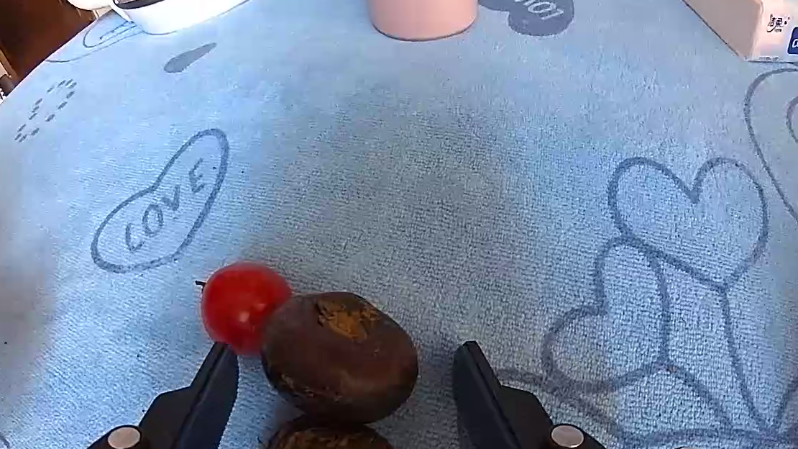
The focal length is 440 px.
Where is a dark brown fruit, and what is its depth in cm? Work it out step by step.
Location: (336, 354)
Edge pixels: (274, 312), (401, 403)
Apparent size = sqrt((401 - 274)^2 + (403 - 312)^2) = 156 px
Physical size ≈ 4.0 cm
Depth = focal length * physical size / apparent size = 440 * 4.0 / 156 = 11.3 cm
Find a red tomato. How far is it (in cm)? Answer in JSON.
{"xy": [244, 292], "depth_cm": 12.7}
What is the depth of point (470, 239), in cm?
14.5
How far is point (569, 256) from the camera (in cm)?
13.3
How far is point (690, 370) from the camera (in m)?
0.10
